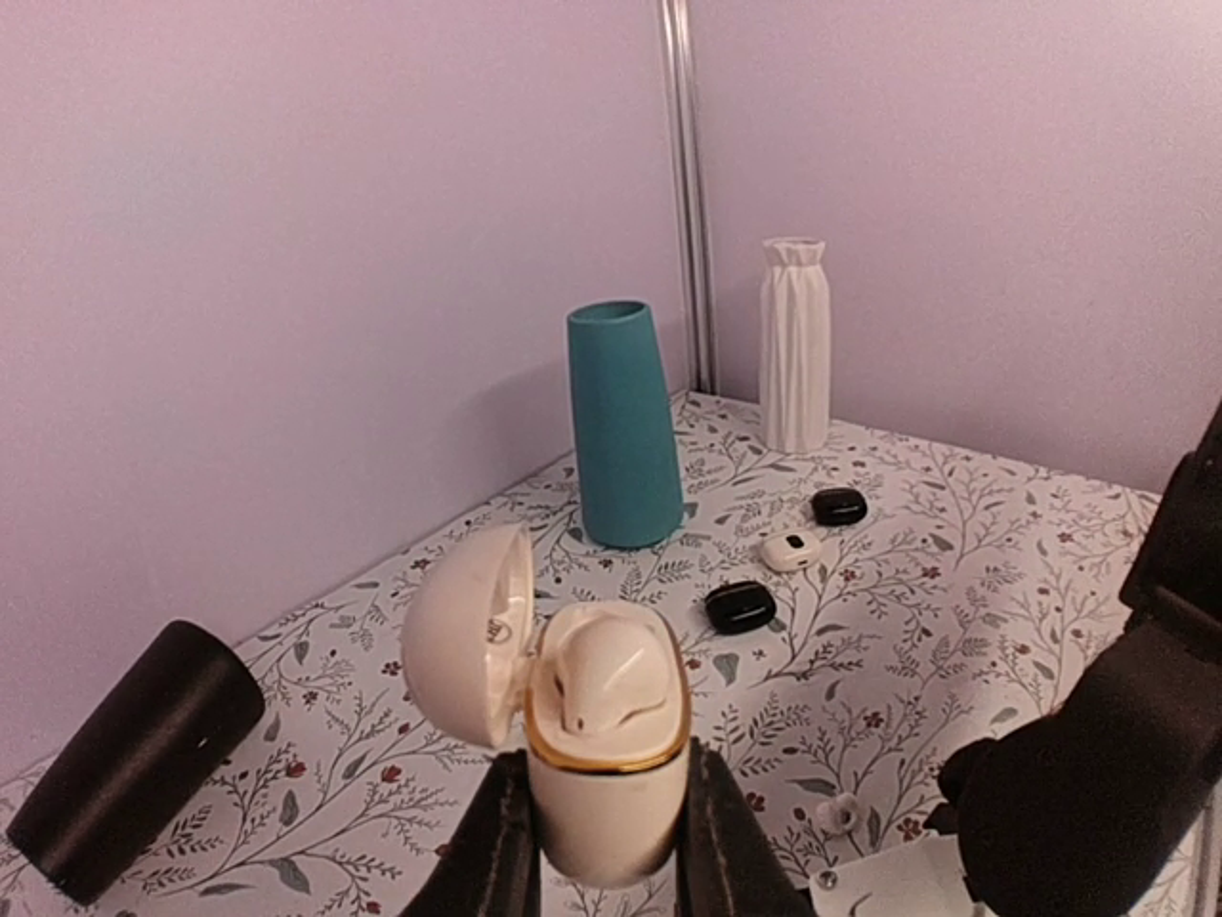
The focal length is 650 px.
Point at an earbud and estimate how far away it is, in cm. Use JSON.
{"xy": [613, 663], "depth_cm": 7.8}
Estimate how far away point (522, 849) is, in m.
0.07
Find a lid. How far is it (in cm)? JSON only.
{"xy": [468, 619], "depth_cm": 7.6}
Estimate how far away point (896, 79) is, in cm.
62.3
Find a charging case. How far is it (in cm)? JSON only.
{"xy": [608, 788], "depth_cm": 7.0}
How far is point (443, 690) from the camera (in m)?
0.07
